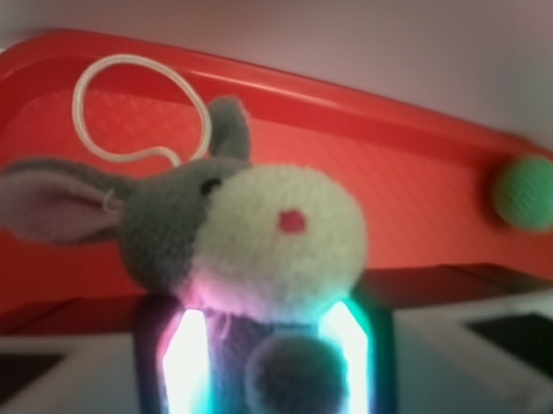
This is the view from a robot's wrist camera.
> Which one is deeper in the image, the spot at pixel column 100, row 18 or the spot at pixel column 470, row 100?
a: the spot at pixel column 470, row 100
b: the spot at pixel column 100, row 18
a
> From the camera's viewpoint, is the spot at pixel column 487, row 212 closer in than the spot at pixel column 170, row 160?
a: No
b: Yes
a
> nearer the camera? the spot at pixel column 506, row 181 or the spot at pixel column 8, row 257
a: the spot at pixel column 8, row 257
b: the spot at pixel column 506, row 181
a
> please estimate depth for the spot at pixel column 321, row 129
a: 5.9 inches
b: 10.8 inches
a
> Distance from the spot at pixel column 470, row 100 to the spot at pixel column 170, row 160?
a: 8.3 inches
b: 5.7 inches
c: 12.3 inches
b
